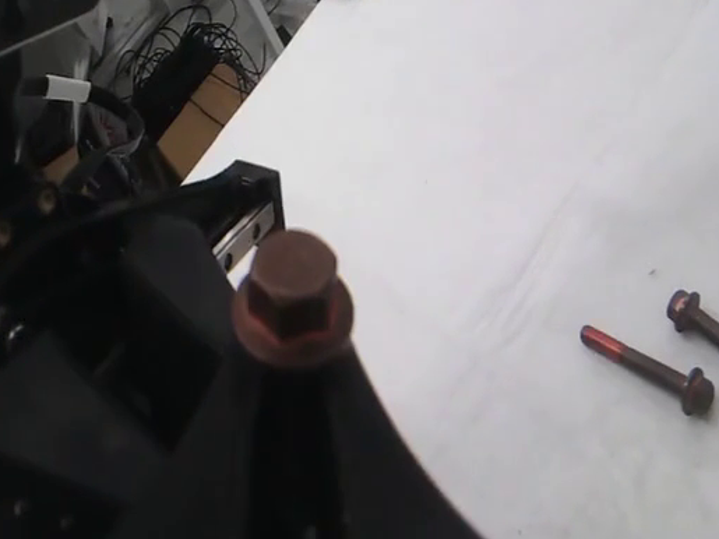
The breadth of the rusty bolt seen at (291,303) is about 16 millimeters.
